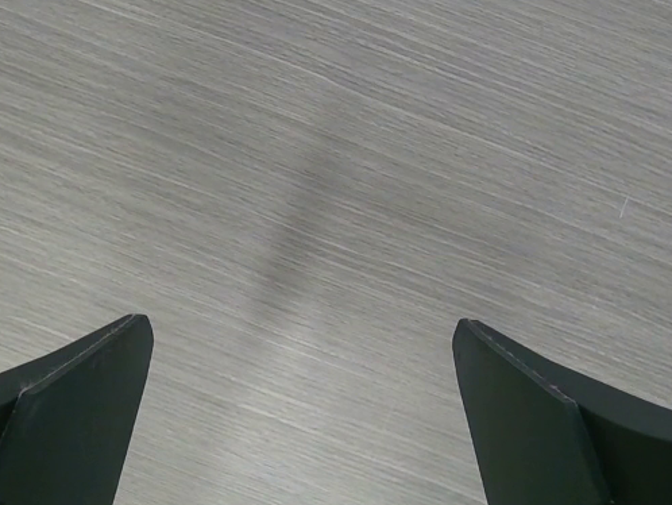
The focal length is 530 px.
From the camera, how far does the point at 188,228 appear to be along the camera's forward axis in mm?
338

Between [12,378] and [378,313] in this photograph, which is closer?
[12,378]

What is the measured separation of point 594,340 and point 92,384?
12.81 inches

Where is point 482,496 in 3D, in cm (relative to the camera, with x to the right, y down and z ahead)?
(9.5, 15.8, 34.2)

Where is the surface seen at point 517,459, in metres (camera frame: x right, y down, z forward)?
(0.036, 0.041, 0.106)

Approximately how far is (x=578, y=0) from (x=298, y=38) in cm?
18.4

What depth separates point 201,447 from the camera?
33.4cm

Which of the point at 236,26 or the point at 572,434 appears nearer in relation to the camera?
the point at 572,434

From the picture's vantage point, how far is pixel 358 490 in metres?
0.34

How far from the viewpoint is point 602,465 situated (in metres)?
0.08

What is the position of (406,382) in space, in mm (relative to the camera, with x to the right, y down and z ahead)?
(45, 84, 342)

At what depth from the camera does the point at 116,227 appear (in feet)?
1.10

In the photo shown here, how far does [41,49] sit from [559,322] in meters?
0.38

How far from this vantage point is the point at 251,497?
13.18 inches

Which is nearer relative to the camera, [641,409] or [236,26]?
[641,409]

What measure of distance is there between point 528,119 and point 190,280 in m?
0.24

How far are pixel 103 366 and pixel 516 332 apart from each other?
288mm

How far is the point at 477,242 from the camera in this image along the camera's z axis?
13.64 inches

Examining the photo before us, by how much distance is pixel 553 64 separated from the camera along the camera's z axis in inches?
13.87

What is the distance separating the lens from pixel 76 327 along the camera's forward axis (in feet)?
1.09

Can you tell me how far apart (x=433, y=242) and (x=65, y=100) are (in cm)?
25.7
